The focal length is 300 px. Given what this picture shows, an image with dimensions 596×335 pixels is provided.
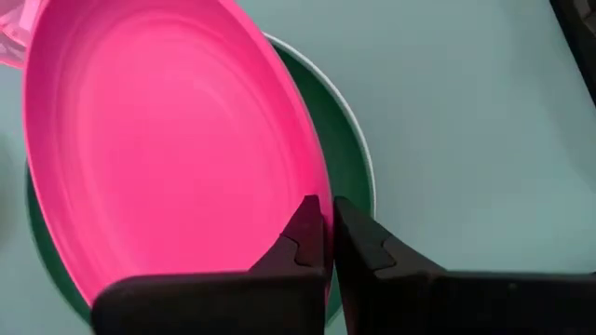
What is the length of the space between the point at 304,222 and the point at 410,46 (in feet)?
0.628

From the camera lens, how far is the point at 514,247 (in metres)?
0.216

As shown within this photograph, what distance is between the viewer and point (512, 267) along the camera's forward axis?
21.5cm

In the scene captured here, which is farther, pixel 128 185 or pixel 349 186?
pixel 349 186

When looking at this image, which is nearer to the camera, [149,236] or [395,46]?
[149,236]

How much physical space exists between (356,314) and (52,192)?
174 mm

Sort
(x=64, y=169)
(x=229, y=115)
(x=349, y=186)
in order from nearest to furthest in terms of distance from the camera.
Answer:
(x=229, y=115), (x=64, y=169), (x=349, y=186)

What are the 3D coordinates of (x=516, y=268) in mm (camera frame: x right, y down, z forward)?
(158, 72, 215)

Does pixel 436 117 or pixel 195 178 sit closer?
pixel 195 178

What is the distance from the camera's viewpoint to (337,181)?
211 millimetres

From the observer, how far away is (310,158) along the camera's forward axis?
9.8cm

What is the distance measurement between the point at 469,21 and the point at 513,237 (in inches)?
6.26

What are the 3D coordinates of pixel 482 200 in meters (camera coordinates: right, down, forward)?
(0.138, 0.024, 0.221)

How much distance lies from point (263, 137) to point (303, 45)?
143 mm

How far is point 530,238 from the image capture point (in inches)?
8.45

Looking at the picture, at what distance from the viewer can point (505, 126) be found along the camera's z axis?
0.710 ft

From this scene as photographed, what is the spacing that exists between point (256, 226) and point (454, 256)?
0.564 feet

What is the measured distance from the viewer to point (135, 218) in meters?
0.155

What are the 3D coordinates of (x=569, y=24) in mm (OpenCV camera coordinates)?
(183, -96, 200)

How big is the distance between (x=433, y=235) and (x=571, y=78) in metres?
0.145

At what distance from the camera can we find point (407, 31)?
22.1cm

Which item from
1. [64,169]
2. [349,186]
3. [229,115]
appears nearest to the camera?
[229,115]

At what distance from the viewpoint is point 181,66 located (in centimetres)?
12.7
